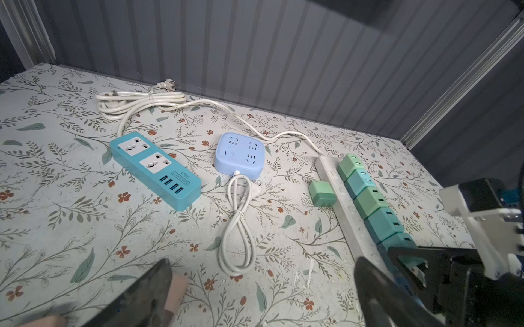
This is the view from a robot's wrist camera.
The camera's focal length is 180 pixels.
1. If the image gets a direction arrow showing which way the white power strip must move to reach the gripper, does it point left or right?
(a) left (b) right
a
2. To bring the teal two-port plug horizontally closer to the white power strip, is moving it rightward in the image the wrong way?
(a) no (b) yes
a
3. Measuring distance in pixels from the image's bottom edge, which of the white power strip or the teal two-port plug is closer?
(a) the white power strip (b) the teal two-port plug
a
4. To push the teal two-port plug off the nearer of the photo's left and right edges, which side of it do I poke, left or right?
(a) right (b) left
a
5. A scan reads the image's pixels row by row starting from the bottom. Which does it reach first, the teal two-port plug or the white power strip?
(a) the teal two-port plug (b) the white power strip
b
